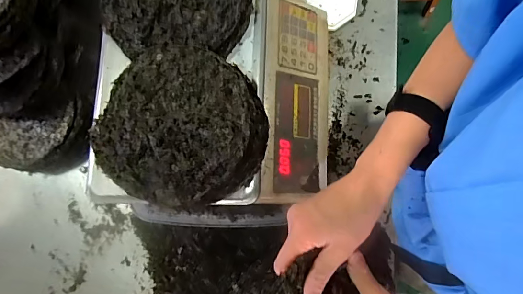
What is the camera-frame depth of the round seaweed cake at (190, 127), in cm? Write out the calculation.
Edges: (90, 129), (269, 129)
Real size across the line of sight ≈ 22.8 cm
Size in pixels = 269 - 90 = 179 px
Focal length ≈ 360 px
Depth = focal length × real size / size in pixels = 360 × 22.8 / 179 = 45.9 cm
